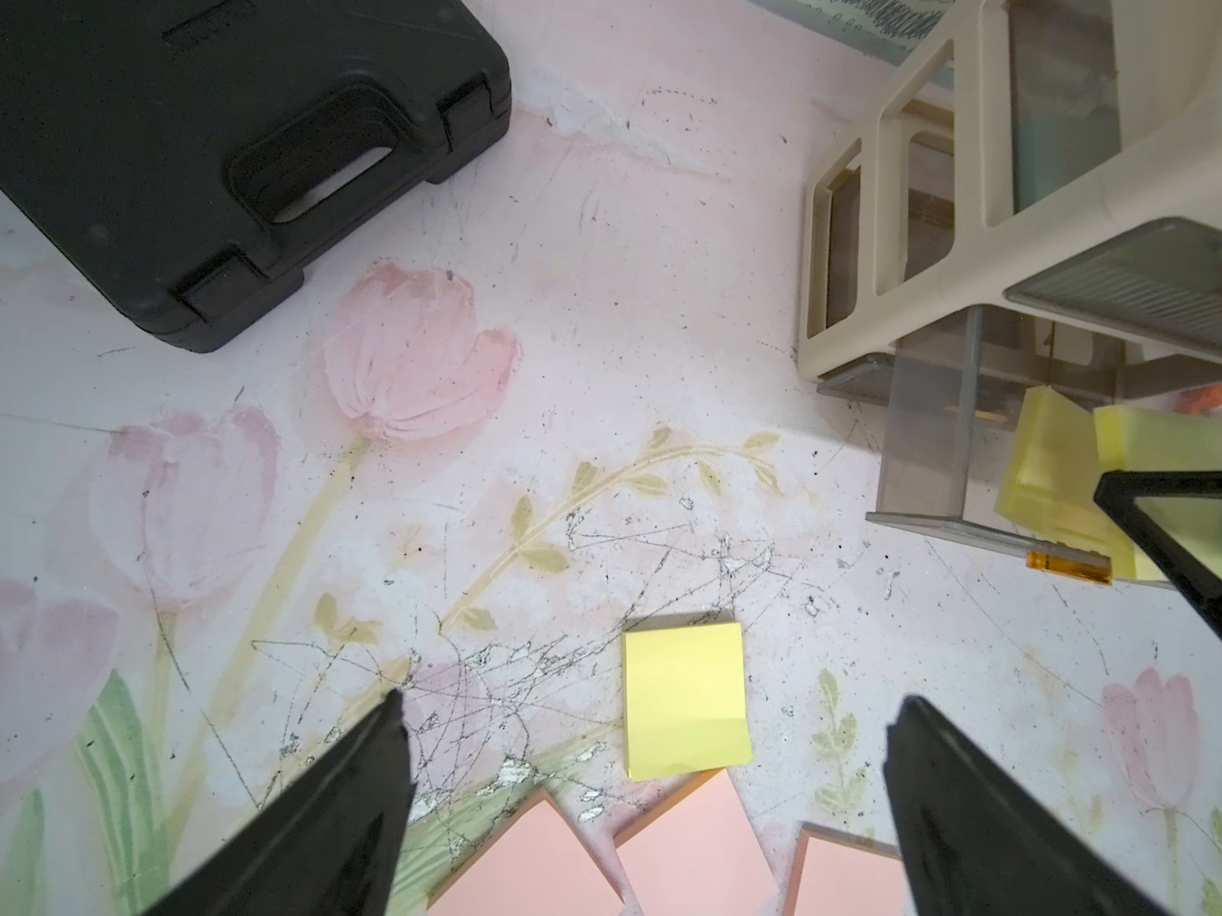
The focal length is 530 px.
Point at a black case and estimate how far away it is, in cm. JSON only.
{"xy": [158, 102], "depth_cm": 25.0}
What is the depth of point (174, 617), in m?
0.28
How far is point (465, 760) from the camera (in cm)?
29.9
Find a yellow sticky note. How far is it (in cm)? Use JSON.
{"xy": [685, 665], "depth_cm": 32.9}
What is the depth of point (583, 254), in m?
0.36
